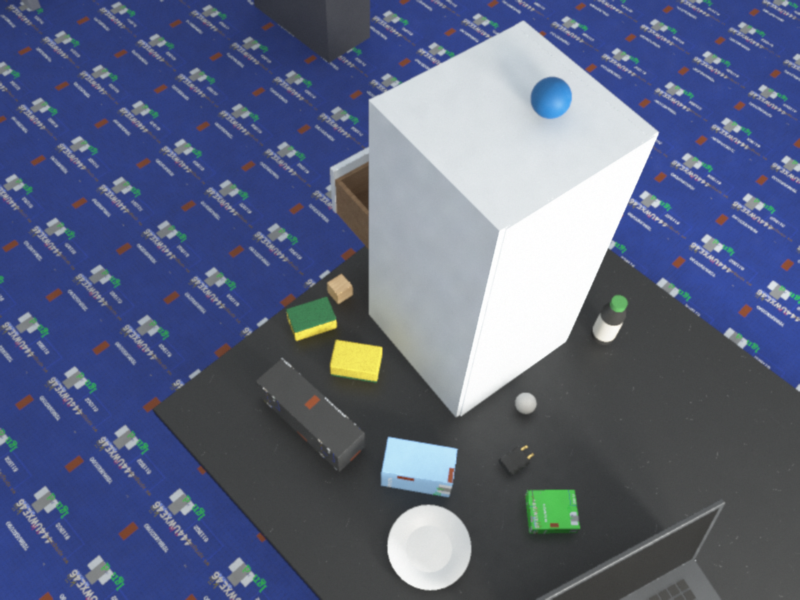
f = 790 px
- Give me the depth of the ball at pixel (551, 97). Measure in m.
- About 1.07 meters.
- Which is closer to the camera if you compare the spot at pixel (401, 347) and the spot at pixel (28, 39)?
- The spot at pixel (401, 347).
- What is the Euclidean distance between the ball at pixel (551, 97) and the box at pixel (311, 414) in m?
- About 0.70 meters.
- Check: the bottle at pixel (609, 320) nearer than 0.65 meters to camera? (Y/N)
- N.
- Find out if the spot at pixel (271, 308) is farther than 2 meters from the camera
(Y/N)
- Y.
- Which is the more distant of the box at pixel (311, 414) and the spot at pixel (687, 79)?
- The spot at pixel (687, 79).
